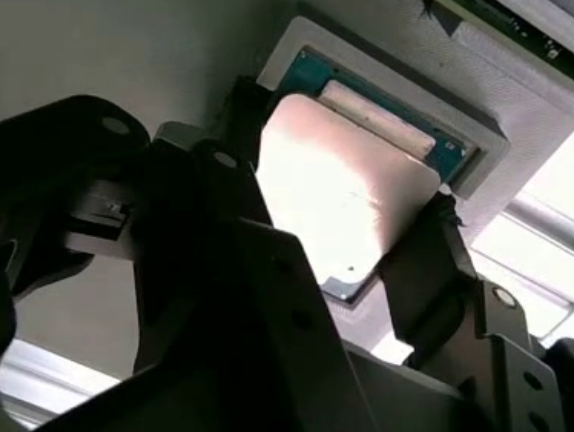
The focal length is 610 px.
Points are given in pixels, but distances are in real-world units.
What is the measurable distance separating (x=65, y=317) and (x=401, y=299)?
108mm

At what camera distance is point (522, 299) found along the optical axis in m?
0.188

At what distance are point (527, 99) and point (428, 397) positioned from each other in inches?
3.39

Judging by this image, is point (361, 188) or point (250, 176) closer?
point (250, 176)

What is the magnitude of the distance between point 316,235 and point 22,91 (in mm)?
80

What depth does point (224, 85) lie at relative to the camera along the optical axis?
14.6 centimetres

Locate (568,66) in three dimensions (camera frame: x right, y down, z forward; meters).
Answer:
(0.056, -0.030, 0.120)

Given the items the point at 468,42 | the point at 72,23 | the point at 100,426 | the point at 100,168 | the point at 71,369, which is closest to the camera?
the point at 100,426

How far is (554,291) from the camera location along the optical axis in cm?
18.6

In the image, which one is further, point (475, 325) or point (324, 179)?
point (324, 179)

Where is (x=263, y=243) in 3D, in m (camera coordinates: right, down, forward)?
(-0.003, 0.004, 0.090)

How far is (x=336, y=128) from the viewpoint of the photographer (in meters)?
0.134

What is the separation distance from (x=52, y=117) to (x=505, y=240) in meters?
0.129

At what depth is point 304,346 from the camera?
0.075 metres

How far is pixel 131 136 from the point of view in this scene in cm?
10.4

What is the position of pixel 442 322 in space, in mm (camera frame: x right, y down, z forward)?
(31, 21, 121)

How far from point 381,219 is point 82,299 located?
3.79 inches

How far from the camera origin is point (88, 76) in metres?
0.146

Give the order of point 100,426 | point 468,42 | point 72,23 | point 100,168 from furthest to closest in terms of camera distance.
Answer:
point 72,23, point 468,42, point 100,168, point 100,426

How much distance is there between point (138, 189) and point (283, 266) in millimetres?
31

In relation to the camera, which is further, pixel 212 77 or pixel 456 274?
pixel 212 77

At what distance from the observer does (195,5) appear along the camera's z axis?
13.5cm

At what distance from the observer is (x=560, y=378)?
0.106m
